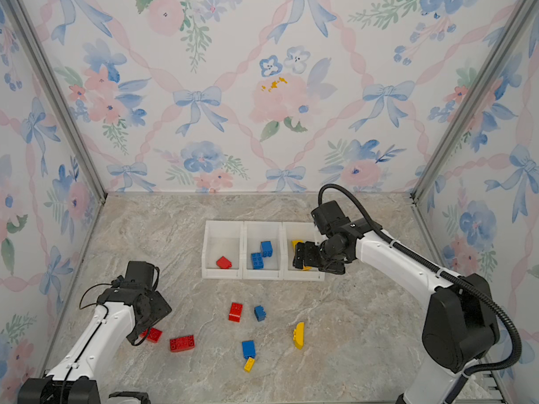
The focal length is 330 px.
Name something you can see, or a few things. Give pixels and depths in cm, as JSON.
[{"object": "yellow curved lego brick", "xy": [299, 332], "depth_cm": 87.6}, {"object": "small blue lego brick", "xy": [259, 312], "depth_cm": 92.8}, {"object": "red square lego brick", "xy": [236, 308], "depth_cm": 93.1}, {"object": "blue lego brick", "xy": [249, 348], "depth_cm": 87.3}]
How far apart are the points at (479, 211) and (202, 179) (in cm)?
88.3
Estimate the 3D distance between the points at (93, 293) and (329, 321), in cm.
69.2
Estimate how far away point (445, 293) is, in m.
0.49
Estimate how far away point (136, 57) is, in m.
0.89
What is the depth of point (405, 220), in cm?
116.4
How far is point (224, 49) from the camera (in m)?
0.88
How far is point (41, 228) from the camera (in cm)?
90.7
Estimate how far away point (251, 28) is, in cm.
84.4
